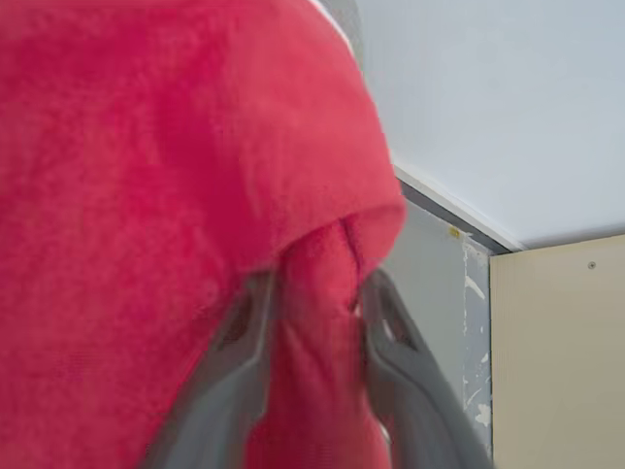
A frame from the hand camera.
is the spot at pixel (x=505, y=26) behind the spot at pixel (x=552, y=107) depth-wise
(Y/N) N
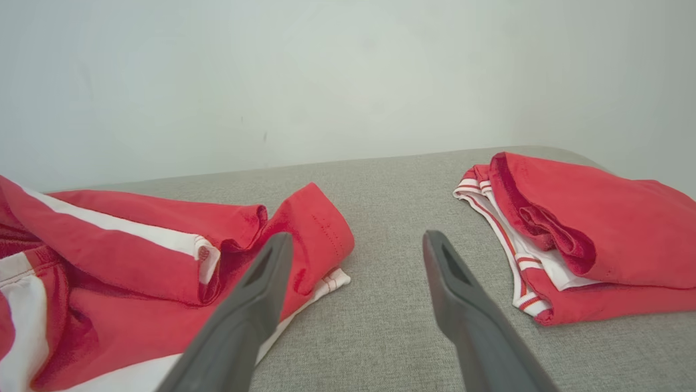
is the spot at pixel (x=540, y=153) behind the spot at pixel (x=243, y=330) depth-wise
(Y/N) Y
